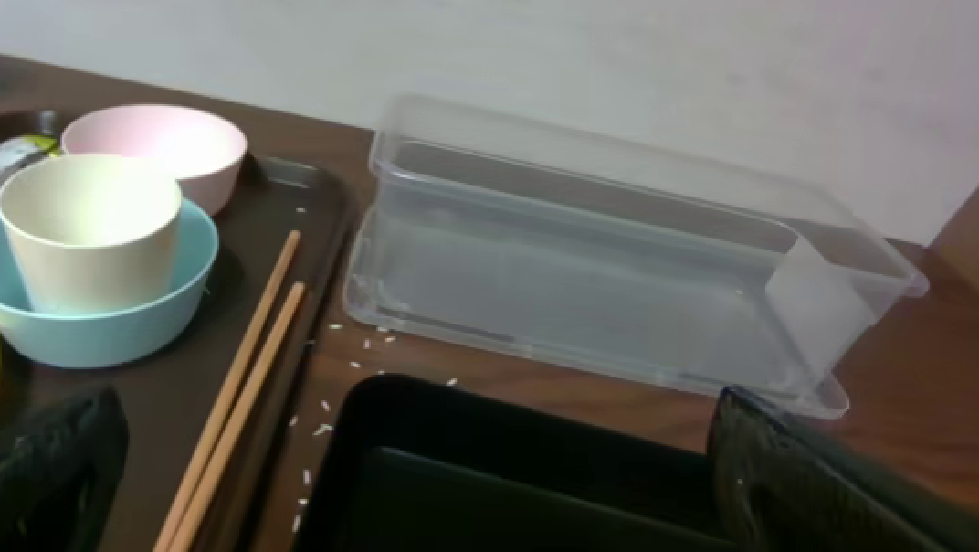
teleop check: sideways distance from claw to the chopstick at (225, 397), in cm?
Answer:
That's 9.1 cm to the left.
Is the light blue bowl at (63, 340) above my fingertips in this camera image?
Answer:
Yes.
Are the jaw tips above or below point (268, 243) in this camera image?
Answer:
In the camera image, the jaw tips are below point (268, 243).
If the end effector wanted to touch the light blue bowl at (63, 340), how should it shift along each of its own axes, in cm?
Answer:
Shift 16.3 cm to the left, 9.4 cm down and 15.4 cm forward.
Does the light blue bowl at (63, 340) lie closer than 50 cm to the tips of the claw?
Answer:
yes
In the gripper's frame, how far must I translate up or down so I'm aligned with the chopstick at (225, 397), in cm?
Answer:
The gripper's vertical error to the chopstick at (225, 397), expressed in its own frame, is 12.9 cm down.
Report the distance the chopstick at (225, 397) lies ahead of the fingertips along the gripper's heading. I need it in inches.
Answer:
Approx. 6.1 in.
